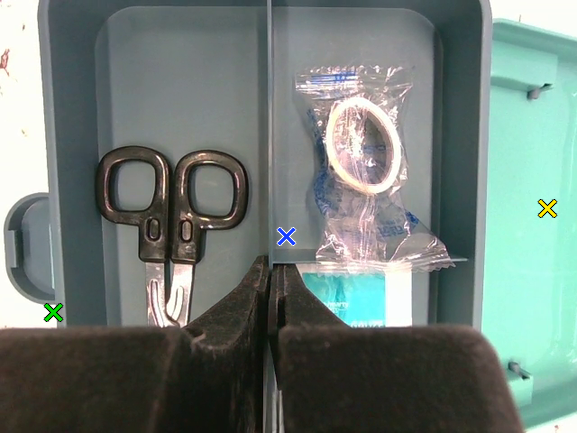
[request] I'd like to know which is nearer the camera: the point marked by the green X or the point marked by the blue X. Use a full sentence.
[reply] When the point marked by the green X and the point marked by the blue X are compared by distance to the camera, the closer is the point marked by the blue X.
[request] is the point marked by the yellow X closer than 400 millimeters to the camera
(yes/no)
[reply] Yes
